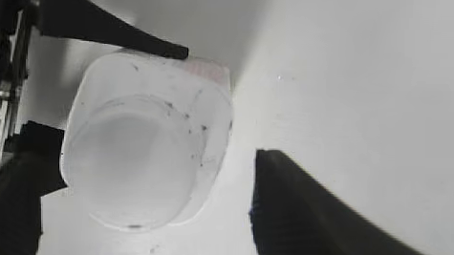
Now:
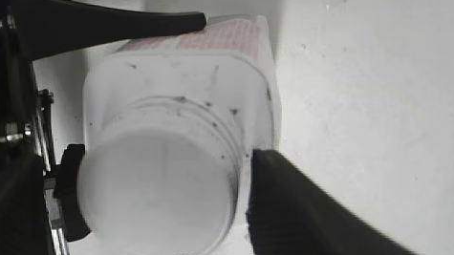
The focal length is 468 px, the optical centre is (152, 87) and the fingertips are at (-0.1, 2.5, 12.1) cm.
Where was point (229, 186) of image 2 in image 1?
[191, 181]
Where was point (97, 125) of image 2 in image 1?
[89, 105]
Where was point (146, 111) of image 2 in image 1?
[145, 104]
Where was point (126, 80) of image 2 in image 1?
[126, 77]
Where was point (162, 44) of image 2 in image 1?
[156, 59]
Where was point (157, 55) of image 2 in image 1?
[156, 66]
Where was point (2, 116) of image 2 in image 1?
out of view
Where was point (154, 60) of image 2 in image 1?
[154, 69]
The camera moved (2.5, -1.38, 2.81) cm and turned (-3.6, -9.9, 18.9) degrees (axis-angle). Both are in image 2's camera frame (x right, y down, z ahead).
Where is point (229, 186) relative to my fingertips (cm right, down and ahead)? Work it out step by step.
In image 1: (191, 181)
Lens distortion: small
Without the rotation = (191, 181) rotated by (3.6, 9.9, -18.9) degrees = (297, 122)
Shift in x = 297 - 229 = 68 px
Pixels from centre = 297 - 152 = 145 px
Depth = (focal length * move right - pixels from centre * move ahead) / shift = (468 * 2.5 - 145 * 2.81) / 68 = (1170 - 407.45) / 68 = 762.55 / 68 = 11.2 cm
Right of the camera = (x - centre x) * depth / focal length = (229 - 152) * 11.2 / 468 = 1.8 cm
Down from the camera = (y - centre y) * depth / focal length = (186 - 87) * 11.2 / 468 = 2.4 cm
Offset = (right, down, depth) - fingertips = (1.8, 2.4, 11.2) - (-0.1, 2.5, 12.1) = (1.9, -0.1, -0.9) cm
Is that point where the fingertips would close? yes
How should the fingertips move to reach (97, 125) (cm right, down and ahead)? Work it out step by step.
In image 1: (89, 105)
Lens distortion: small
Without the rotation = (89, 105) rotated by (3.6, 9.9, -18.9) degrees = (173, 82)
Shift in x = 173 - 97 = 76 px
Pixels from centre = 173 - 152 = 21 px
Depth = (focal length * move right - pixels from centre * move ahead) / shift = (468 * 2.5 - 21 * 2.81) / 76 = (1170 - 59.01) / 76 = 1110.99 / 76 = 14.6 cm
Right of the camera = (x - centre x) * depth / focal length = (97 - 152) * 14.6 / 468 = -1.7 cm
Down from the camera = (y - centre y) * depth / focal length = (125 - 87) * 14.6 / 468 = 1.2 cm
Offset = (right, down, depth) - fingertips = (-1.7, 1.2, 14.6) - (-0.1, 2.5, 12.1) = (-1.6, -1.3, 2.5) cm
Is that point where the fingertips would close? no
